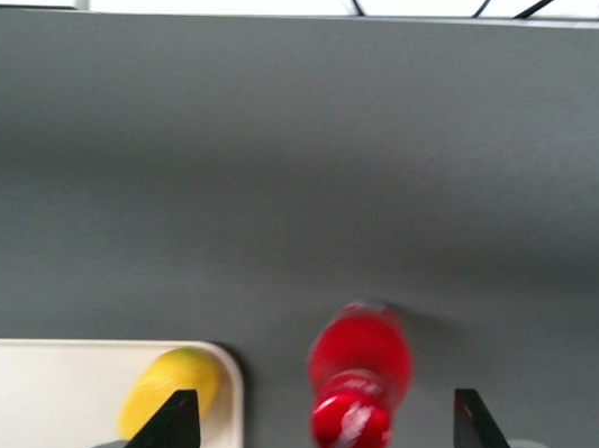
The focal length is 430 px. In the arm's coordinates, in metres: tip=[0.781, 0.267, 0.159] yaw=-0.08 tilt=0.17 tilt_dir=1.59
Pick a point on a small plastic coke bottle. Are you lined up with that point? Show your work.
Small plastic coke bottle: pixel (360, 357)
Going straight down, the gripper lands at: (321, 397)
Offset right in the image ≈ 0.014 m
Offset up in the image ≈ 0.007 m
Image right, in the arm's axes = (cos(yaw), sin(yaw)) = (cos(-0.08), sin(-0.08)) = (0.997, -0.080)
Image up, in the arm's axes = (-sin(yaw), cos(yaw)) = (0.080, 0.997)
Move = offset right × image right + offset up × image up = 0.014 × (0.997, -0.080) + 0.007 × (0.080, 0.997) = (0.015, 0.006) m
Goal = tip + move = (0.781, 0.267) + (0.015, 0.006) = (0.796, 0.273) m
Length of the move = √(0.015² + 0.006²) = 0.016 m
Lined up (within 0.02 m)? 0.016 < 0.02, so yes
